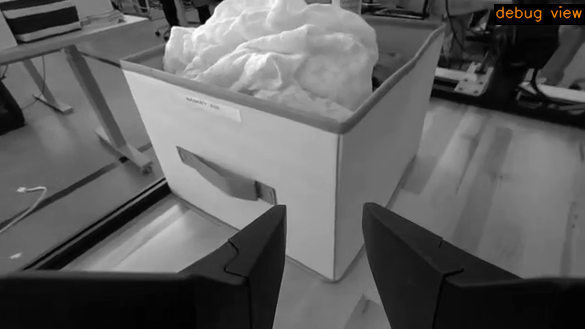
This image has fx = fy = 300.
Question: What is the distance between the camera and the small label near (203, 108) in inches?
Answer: 11.5

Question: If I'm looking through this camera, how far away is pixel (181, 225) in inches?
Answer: 16.2

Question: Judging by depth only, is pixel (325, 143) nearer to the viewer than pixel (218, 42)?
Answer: Yes

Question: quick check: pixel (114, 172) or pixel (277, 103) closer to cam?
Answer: pixel (277, 103)

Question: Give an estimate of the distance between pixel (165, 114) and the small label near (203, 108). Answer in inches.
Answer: 3.0

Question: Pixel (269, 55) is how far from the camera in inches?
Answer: 10.5

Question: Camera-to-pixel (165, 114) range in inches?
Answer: 13.5

